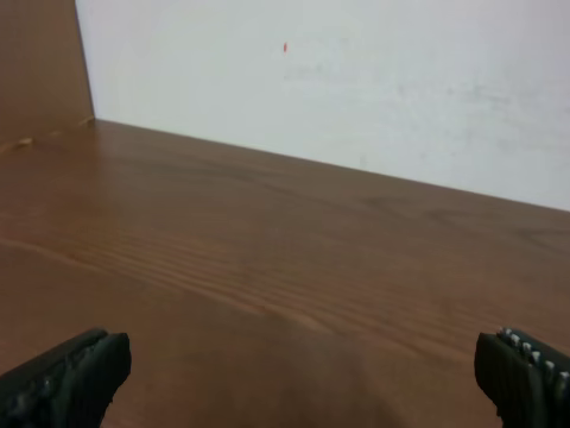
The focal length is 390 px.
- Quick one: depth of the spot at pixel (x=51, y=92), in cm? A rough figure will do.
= 63
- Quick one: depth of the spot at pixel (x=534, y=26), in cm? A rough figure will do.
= 46
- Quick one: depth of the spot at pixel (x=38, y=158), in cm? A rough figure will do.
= 57
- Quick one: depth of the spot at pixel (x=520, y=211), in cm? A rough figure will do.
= 54
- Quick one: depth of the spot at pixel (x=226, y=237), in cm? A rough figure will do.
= 44
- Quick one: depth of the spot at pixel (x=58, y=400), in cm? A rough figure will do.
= 8
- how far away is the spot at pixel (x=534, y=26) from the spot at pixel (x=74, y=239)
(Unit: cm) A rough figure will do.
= 60
